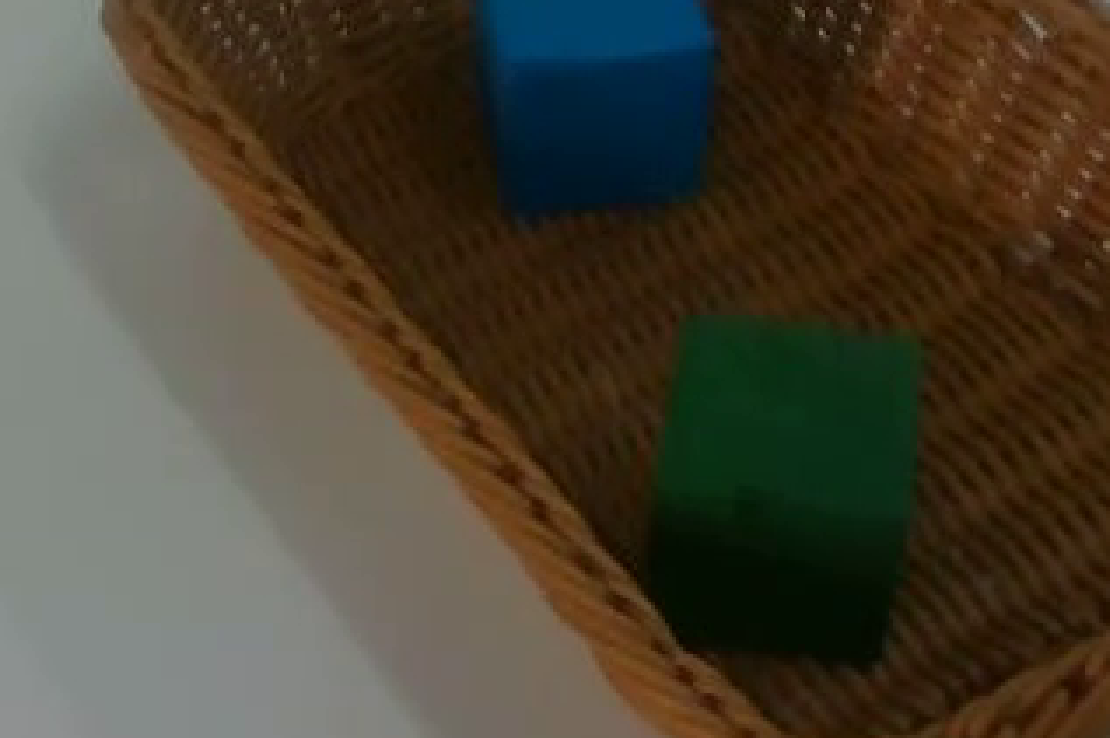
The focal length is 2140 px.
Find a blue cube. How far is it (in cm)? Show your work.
Location: (597, 54)
Edges: (485, 78), (714, 51)
Span in the image = sqrt((714 - 485)^2 + (78 - 51)^2) = 231 px
Real span: about 5.3 cm
Depth = focal length * real span / span in the image = 2140 * 5.3 / 231 = 49.1 cm
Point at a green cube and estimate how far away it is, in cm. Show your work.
Location: (793, 424)
Edges: (765, 653), (804, 327)
Span in the image = sqrt((804 - 765)^2 + (653 - 327)^2) = 328 px
Real span: about 6.7 cm
Depth = focal length * real span / span in the image = 2140 * 6.7 / 328 = 43.7 cm
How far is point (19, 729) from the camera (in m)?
0.459
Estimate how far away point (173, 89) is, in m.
0.494
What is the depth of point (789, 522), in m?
0.413
